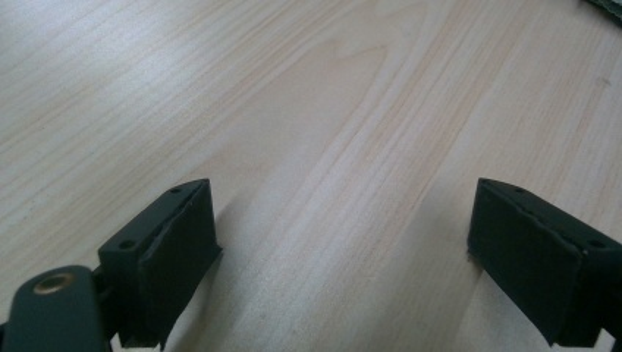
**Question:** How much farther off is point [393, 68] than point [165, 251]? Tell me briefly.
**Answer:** Estimated 3.2 in.

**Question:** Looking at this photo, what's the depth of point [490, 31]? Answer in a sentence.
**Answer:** It's roughly 6.2 in from the lens.

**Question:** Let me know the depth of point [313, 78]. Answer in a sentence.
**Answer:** It's roughly 5.5 in from the lens.

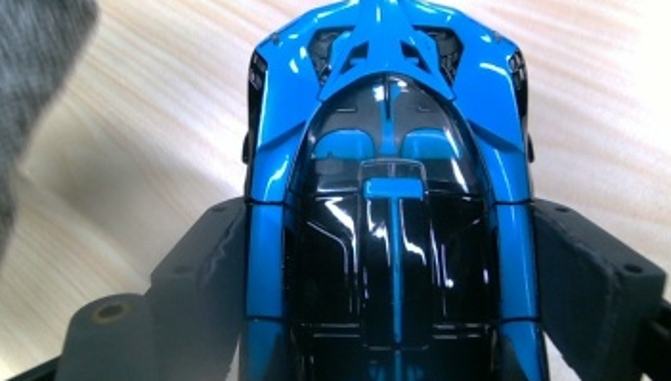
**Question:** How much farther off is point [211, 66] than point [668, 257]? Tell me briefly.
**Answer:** Estimated 2.6 in.

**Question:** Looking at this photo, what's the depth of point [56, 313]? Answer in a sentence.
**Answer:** It's roughly 6.4 in from the lens.

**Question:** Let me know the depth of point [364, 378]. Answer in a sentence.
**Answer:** It's roughly 2.7 in from the lens.

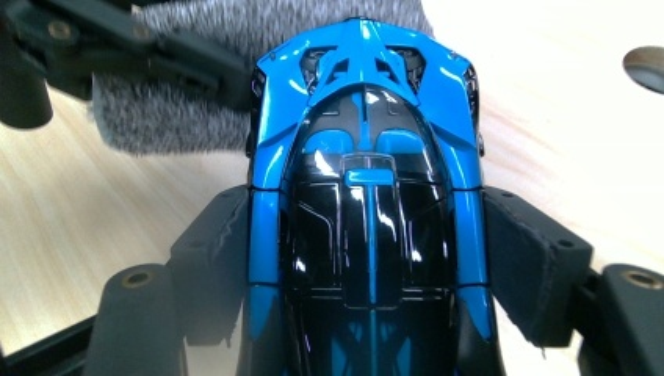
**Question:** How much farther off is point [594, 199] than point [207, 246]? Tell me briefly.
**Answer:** Estimated 5.3 in.

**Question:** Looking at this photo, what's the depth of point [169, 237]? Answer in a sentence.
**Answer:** It's roughly 8.1 in from the lens.

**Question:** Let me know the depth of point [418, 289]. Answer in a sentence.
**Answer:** It's roughly 2.9 in from the lens.

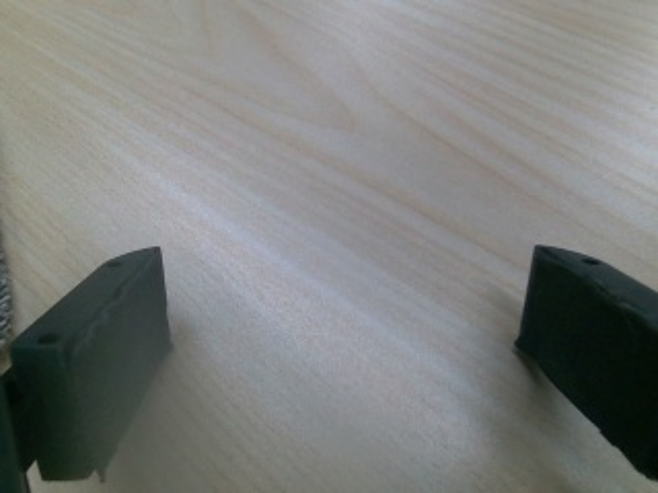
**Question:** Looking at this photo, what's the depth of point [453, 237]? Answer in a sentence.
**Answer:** It's roughly 4.5 in from the lens.

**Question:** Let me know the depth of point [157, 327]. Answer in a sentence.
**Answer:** It's roughly 3.3 in from the lens.

